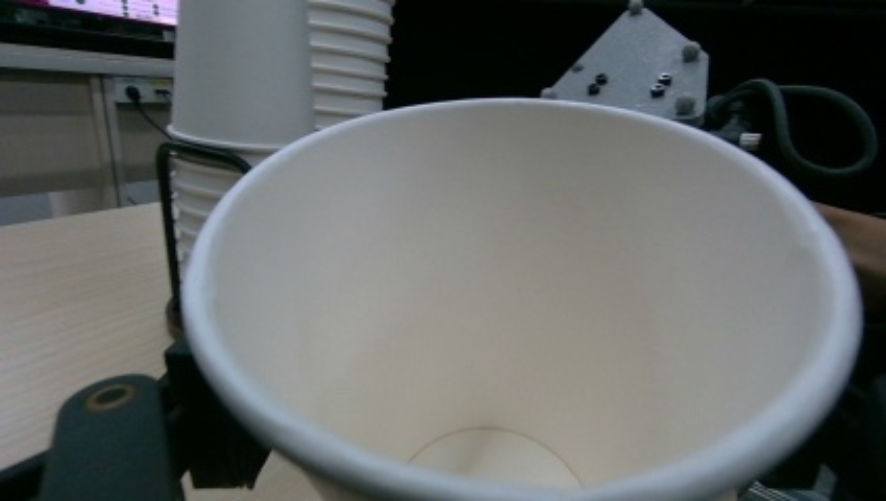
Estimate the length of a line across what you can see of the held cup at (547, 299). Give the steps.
Actual span ≈ 9.1 cm
Edges: (182, 299), (857, 299)
Span in pixels = 857 - 182 = 675 px
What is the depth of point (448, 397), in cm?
15.9
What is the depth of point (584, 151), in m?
0.110
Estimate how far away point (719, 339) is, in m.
0.082
